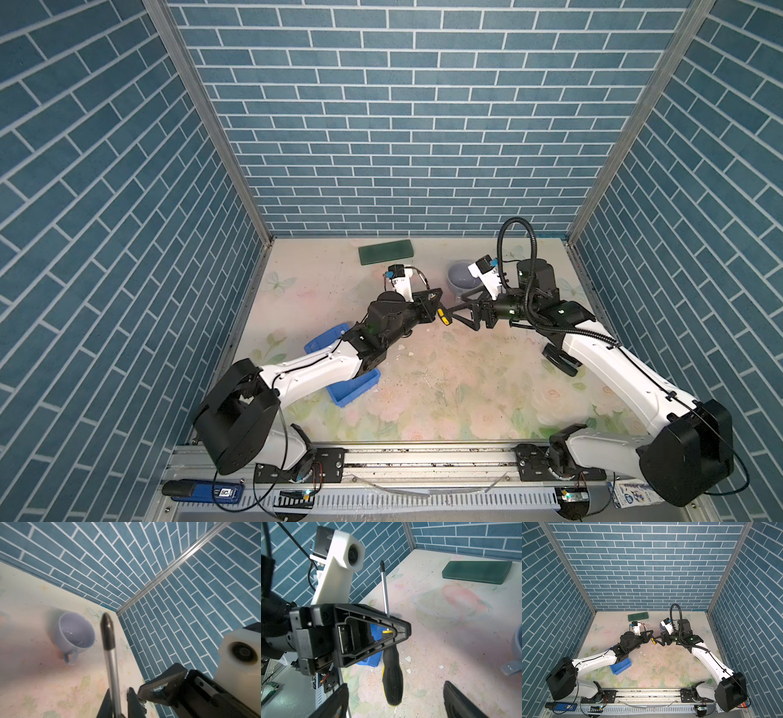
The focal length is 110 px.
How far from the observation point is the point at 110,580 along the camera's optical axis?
0.589 meters

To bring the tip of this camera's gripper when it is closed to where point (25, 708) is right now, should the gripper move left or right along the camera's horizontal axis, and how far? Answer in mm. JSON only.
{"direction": "left", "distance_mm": 199}

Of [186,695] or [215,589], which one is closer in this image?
[186,695]

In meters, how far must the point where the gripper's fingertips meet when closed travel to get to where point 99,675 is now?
0.328

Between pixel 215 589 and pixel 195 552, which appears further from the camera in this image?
pixel 195 552

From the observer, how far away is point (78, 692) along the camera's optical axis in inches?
11.20

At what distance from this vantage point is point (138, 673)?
62.5 centimetres

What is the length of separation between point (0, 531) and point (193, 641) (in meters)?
0.812

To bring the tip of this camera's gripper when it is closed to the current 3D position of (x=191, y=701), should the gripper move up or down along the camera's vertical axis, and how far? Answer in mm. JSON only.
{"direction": "down", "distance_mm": 46}

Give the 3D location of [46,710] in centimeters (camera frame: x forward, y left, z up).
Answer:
(21.0, 18.4, -18.3)

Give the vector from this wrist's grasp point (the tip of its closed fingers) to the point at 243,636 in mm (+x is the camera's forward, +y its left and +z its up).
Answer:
(17, -109, 43)

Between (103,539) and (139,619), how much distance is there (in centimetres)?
46.9

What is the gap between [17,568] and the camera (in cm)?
35.0

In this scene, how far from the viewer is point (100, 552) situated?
17.79 inches

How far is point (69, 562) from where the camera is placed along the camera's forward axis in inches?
16.73

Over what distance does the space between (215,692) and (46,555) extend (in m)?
0.542

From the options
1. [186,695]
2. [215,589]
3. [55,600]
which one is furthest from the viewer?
[215,589]

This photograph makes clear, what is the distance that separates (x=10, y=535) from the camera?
0.292 meters

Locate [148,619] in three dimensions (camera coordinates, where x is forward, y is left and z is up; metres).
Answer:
(0.736, -0.113, -0.001)

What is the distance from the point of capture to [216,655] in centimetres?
53.9

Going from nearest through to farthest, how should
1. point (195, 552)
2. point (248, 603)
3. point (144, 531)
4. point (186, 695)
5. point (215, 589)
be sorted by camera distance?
point (186, 695), point (144, 531), point (248, 603), point (215, 589), point (195, 552)

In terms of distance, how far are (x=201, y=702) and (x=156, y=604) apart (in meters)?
0.619

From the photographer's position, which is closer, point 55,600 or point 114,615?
point 55,600

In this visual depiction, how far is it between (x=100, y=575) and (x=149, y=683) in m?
0.517

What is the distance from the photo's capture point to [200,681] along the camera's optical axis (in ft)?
0.488

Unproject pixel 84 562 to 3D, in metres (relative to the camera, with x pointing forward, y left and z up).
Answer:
(0.453, 0.195, 0.220)

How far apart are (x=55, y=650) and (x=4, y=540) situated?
0.325 m
